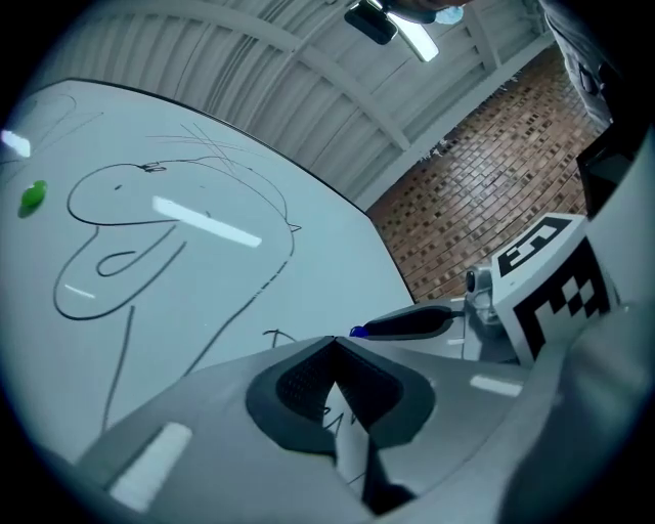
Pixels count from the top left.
From the viewpoint of this photo, the spot at pixel column 362, row 188 is 1.79 m away.
From the look of it, the spot at pixel column 416, row 248 is 1.09 m from the camera.
From where the picture was taken, the spot at pixel column 263, row 270 is about 0.14 m away.
In the depth comparison of the spot at pixel column 273, row 280 and the spot at pixel column 468, row 254, the closer one is the spot at pixel column 273, row 280.
From the lens, the spot at pixel column 418, row 268 is about 1.05 m away.
The distance of the spot at pixel column 362, row 188 from the spot at pixel column 418, row 268 is about 1.23 m.
From where the picture was taken, the spot at pixel column 231, row 277 is about 0.12 m away.
